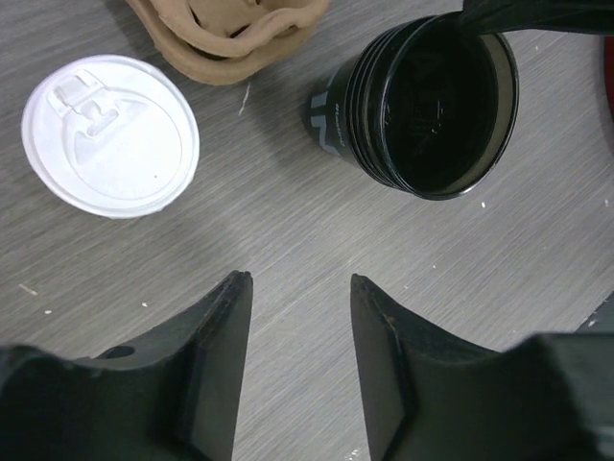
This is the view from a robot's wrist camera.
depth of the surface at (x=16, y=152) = 9 in.
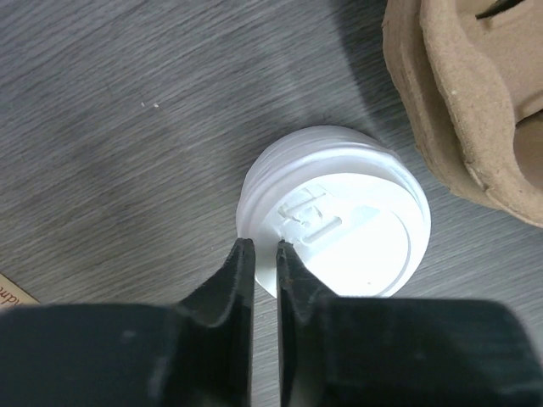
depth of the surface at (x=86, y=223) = 7 in.
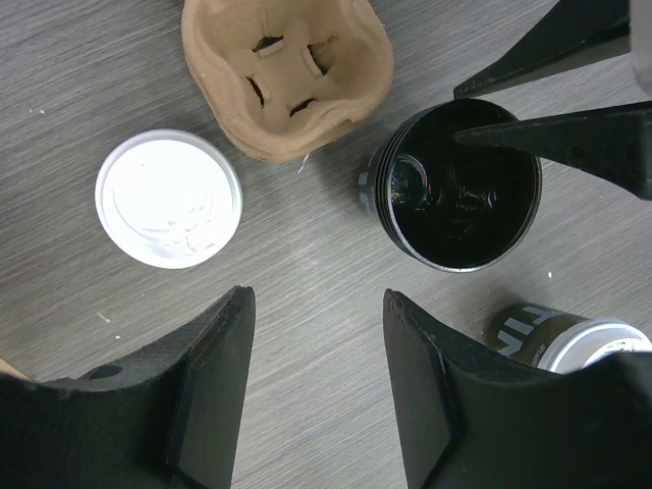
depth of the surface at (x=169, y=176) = 10 in.
